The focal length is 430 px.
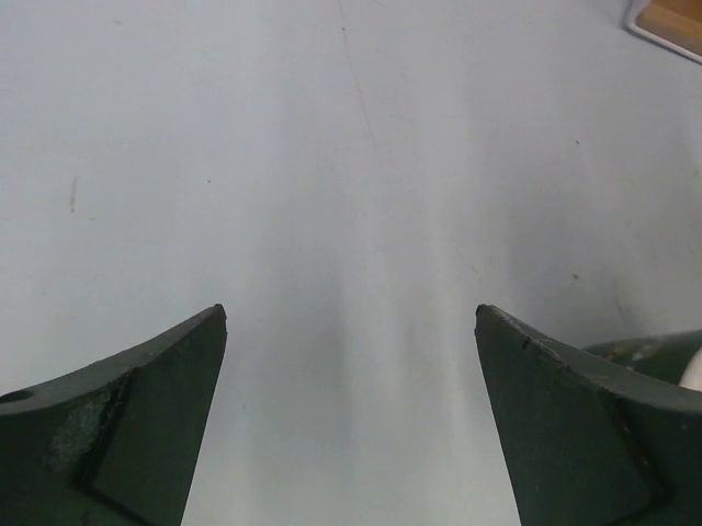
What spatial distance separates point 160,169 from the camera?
285 mm

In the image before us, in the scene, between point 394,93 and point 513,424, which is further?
point 394,93

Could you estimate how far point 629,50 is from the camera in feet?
1.137

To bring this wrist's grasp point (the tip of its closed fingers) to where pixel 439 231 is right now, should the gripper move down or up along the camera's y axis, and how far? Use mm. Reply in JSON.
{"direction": "up", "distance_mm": 41}

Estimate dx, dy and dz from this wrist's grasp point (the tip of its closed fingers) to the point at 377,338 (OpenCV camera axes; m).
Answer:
(0.016, 0.026, 0.112)

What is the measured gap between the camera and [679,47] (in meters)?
0.345

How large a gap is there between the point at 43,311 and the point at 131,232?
0.221ft

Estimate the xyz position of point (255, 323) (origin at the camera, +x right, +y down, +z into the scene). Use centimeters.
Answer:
(-6.0, 3.5, 25.9)

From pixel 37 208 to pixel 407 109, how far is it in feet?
0.844

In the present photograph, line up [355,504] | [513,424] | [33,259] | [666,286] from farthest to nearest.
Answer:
1. [666,286]
2. [33,259]
3. [355,504]
4. [513,424]

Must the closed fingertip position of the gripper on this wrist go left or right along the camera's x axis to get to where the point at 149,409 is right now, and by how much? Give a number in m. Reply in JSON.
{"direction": "left", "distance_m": 0.045}

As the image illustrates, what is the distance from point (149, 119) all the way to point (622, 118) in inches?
13.76

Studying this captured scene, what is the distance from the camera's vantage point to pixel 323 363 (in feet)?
0.835

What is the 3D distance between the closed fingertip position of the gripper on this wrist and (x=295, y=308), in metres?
0.119

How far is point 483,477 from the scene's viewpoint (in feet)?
0.793

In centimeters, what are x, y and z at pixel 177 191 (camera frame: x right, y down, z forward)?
(-11.7, -5.0, 28.1)

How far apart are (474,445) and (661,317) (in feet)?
0.503

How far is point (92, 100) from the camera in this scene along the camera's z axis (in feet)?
0.977

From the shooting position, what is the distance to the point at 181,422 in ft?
0.370

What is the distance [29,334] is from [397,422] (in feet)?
0.724

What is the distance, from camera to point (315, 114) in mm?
307

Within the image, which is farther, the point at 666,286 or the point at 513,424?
the point at 666,286

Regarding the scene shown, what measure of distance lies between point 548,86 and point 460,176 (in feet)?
0.372

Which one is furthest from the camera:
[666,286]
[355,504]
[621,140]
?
[621,140]

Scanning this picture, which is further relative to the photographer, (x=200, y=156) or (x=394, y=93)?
(x=394, y=93)

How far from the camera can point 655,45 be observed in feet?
1.149

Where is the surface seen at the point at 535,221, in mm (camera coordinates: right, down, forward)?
(124, -31, 293)
